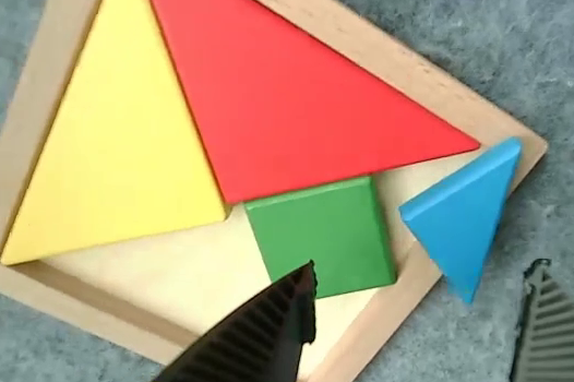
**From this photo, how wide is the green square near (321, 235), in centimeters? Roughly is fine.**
It's about 4 centimeters across.

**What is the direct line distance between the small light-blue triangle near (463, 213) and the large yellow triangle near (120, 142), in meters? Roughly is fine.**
I'd say 0.09 meters.

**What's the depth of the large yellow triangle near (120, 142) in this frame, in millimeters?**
Somewhere near 125 millimeters.

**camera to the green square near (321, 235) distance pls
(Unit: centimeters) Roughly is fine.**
Approximately 14 centimeters.

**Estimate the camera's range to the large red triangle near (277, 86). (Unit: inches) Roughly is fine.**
5 inches from the camera.

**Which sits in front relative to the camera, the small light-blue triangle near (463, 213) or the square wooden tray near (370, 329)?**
Going with the small light-blue triangle.

